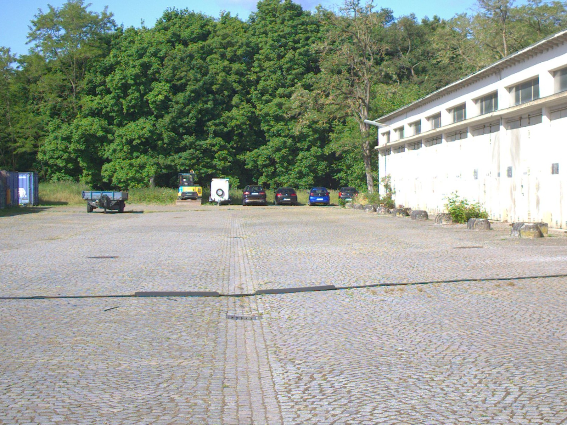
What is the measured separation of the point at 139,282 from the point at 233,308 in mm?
3863

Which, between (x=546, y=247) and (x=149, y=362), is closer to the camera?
(x=149, y=362)

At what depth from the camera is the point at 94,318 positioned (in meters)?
14.4

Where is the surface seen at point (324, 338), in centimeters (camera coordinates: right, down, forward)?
(42, 129, 1249)

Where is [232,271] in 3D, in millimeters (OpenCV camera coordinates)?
(-926, 1066, 22184)

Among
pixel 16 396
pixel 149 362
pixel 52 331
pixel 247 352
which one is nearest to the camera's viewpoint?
pixel 16 396

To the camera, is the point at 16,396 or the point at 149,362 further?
the point at 149,362

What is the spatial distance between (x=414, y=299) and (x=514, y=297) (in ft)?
4.27

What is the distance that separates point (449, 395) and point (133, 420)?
2353 millimetres

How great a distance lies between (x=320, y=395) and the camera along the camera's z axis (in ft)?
29.5

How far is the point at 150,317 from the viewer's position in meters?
14.6

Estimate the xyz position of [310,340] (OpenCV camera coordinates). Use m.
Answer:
(0.28, 1.30, 12.45)

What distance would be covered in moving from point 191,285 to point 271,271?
3475 mm

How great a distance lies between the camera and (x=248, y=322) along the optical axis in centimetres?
1447

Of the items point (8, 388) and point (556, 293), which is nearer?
point (8, 388)

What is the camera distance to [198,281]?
19.6 metres

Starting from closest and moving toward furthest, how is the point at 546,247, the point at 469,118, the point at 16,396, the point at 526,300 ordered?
the point at 16,396 < the point at 526,300 < the point at 546,247 < the point at 469,118

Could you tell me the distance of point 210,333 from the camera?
13.1 m

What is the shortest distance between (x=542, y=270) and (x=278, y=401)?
38.2ft

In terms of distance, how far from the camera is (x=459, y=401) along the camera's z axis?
28.5 feet

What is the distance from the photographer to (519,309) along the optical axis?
14.4 m

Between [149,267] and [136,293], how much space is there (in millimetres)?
5353

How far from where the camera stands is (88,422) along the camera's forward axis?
26.1ft
